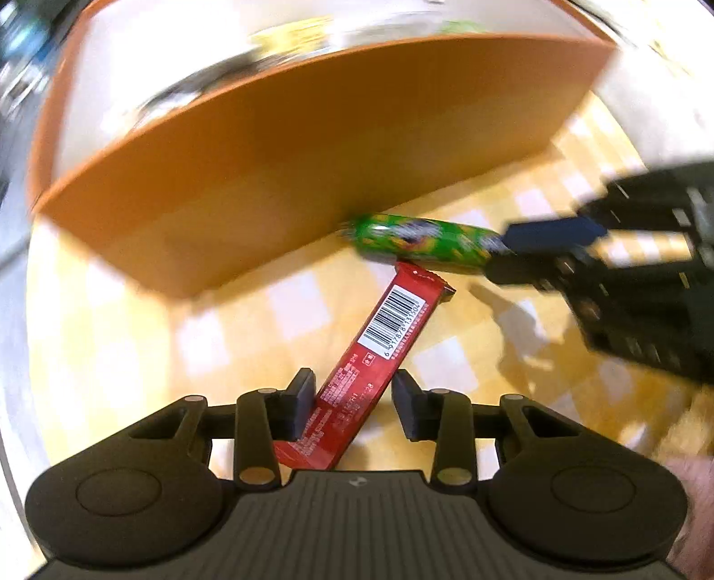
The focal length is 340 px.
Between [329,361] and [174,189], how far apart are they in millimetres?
107

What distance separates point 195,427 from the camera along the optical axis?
0.244 feet

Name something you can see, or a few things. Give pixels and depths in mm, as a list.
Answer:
- green tube (423, 242): 163 mm
- red bar (378, 348): 153 mm
- box (310, 145): 104 mm

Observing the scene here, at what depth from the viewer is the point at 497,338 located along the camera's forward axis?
0.17 meters

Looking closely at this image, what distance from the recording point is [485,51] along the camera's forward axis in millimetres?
90

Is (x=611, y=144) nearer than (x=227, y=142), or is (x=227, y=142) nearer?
(x=227, y=142)

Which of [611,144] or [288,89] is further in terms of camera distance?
[611,144]

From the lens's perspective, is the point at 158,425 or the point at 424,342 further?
the point at 424,342

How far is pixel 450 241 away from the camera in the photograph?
0.533 ft

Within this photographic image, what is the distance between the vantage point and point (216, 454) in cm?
14.2

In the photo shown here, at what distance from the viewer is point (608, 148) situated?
0.23 m

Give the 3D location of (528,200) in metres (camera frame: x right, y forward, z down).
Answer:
(0.113, 0.198, -0.060)

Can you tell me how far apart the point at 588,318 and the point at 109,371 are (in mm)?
230

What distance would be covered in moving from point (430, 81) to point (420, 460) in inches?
6.49

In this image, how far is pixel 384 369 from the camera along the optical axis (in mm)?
151

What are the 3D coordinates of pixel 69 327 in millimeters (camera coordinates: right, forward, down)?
(-179, 151, 22)

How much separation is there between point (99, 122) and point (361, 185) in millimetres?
175

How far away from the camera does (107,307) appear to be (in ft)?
0.52
